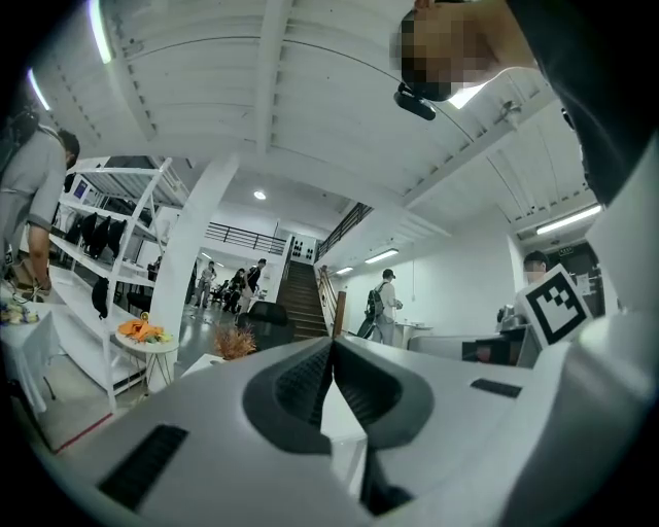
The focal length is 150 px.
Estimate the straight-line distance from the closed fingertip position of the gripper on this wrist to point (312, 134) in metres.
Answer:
1.99

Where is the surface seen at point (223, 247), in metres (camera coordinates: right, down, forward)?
(-3.853, -0.595, 4.987)

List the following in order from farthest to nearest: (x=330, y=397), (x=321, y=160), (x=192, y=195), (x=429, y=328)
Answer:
(x=429, y=328) → (x=321, y=160) → (x=192, y=195) → (x=330, y=397)

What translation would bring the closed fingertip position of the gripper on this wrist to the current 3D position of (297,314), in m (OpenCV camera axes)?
(-0.852, 1.226, 3.673)

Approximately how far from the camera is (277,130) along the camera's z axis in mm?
1373

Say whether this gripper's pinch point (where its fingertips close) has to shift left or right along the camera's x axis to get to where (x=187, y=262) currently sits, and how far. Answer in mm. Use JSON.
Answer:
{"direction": "left", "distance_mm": 1374}

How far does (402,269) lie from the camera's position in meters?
3.62

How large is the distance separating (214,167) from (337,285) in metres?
4.94

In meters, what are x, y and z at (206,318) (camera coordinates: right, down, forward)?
(-2.995, 1.323, 3.069)

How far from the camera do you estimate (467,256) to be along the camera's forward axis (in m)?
2.15

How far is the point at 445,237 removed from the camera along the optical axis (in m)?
2.64

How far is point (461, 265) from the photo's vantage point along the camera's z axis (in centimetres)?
223.7

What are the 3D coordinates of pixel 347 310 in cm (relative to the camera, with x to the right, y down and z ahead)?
(62.1, 170.0, 553.7)

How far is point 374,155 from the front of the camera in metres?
1.57

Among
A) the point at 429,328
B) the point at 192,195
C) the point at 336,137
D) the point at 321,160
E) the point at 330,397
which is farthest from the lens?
the point at 429,328

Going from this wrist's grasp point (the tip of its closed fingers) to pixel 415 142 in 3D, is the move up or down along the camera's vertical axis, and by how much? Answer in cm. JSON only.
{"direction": "up", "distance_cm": 134.2}

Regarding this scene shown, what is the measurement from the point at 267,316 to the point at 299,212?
565.2 centimetres

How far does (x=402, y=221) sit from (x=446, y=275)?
1301mm

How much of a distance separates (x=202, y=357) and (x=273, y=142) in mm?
2178

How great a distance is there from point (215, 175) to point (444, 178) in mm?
2535

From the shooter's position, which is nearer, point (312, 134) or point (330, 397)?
point (330, 397)

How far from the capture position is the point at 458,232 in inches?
93.04

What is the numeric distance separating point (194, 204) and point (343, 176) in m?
1.73

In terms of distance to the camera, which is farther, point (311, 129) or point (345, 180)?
point (345, 180)

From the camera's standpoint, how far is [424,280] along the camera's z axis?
9.626 feet

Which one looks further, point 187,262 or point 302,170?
point 302,170

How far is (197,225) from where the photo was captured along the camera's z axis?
122.9 cm
